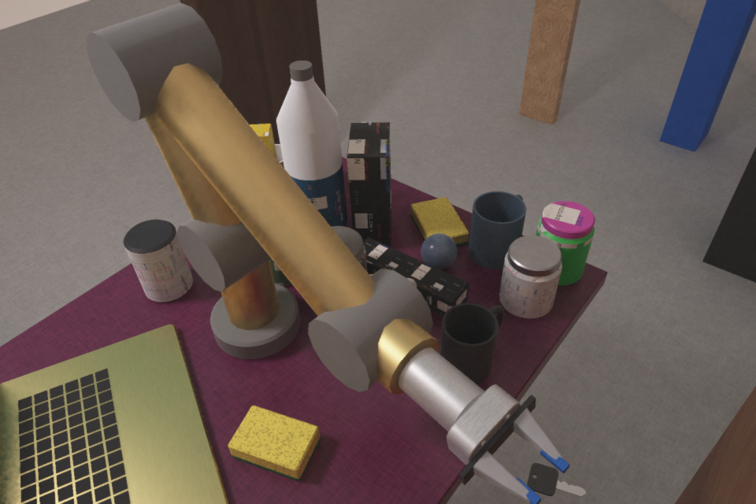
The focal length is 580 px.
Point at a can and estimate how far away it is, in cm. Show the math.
Pixel: (158, 260)
Endpoints: (143, 222), (176, 298)
Span in pixels = √((176 − 143)² + (298 − 222)²) = 83 px
Physical span ≈ 12.5 cm
Depth = focal length × physical span / span in pixels = 580 × 12.5 / 83 = 87.3 cm
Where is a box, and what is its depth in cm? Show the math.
Pixel: (370, 180)
Endpoints: (367, 123), (370, 237)
Span in pixels = √((370 − 367)² + (237 − 123)²) = 114 px
Physical span ≈ 18.0 cm
Depth = focal length × physical span / span in pixels = 580 × 18.0 / 114 = 91.6 cm
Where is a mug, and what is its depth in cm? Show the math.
Pixel: (471, 331)
Endpoints: (441, 334), (495, 346)
Span in pixels = √((495 − 441)² + (346 − 334)²) = 55 px
Physical span ≈ 6.8 cm
Depth = focal length × physical span / span in pixels = 580 × 6.8 / 55 = 71.7 cm
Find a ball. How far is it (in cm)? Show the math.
Pixel: (439, 250)
Endpoints: (423, 243), (455, 257)
Span in pixels = √((455 − 423)² + (257 − 243)²) = 35 px
Physical span ≈ 5.4 cm
Depth = focal length × physical span / span in pixels = 580 × 5.4 / 35 = 89.5 cm
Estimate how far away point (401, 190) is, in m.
1.085
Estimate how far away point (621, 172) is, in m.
2.720
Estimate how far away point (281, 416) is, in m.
0.707
